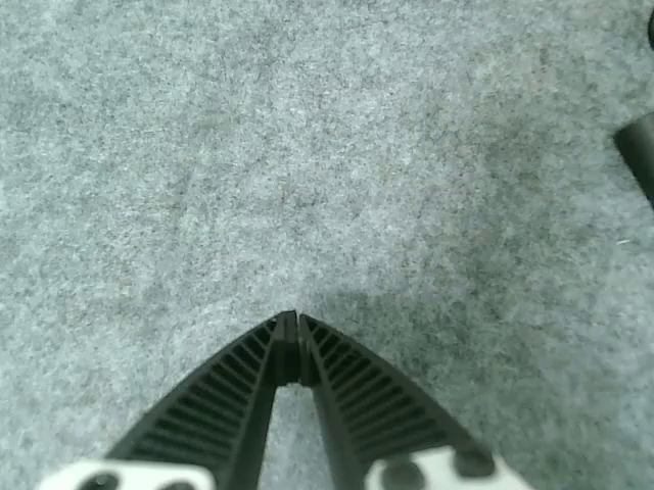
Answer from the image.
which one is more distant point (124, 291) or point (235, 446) I'd go with point (124, 291).
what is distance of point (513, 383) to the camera Close to 0.143 m.
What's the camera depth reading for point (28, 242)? Approximately 0.157 m.
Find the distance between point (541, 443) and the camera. Depth: 0.139 m.
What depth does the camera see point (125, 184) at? Looks like 0.159 m.
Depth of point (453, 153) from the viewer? 0.157 m.
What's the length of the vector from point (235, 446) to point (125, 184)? Straight line: 0.111 m.
